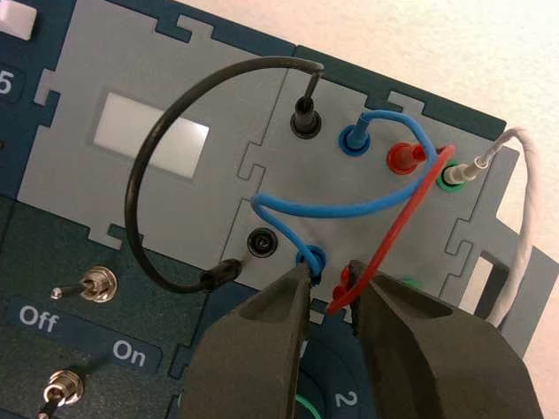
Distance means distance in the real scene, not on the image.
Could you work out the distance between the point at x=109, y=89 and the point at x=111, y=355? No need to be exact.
12 cm

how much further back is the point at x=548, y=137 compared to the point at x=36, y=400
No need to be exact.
5 cm

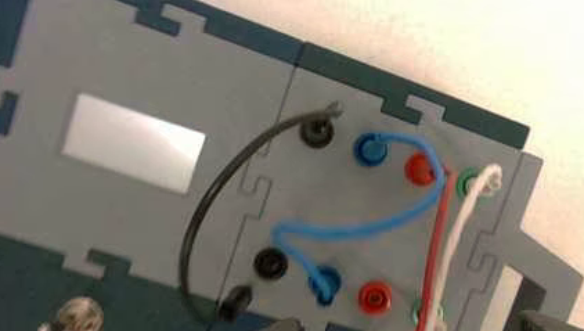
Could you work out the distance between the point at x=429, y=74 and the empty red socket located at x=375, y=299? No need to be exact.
14 cm

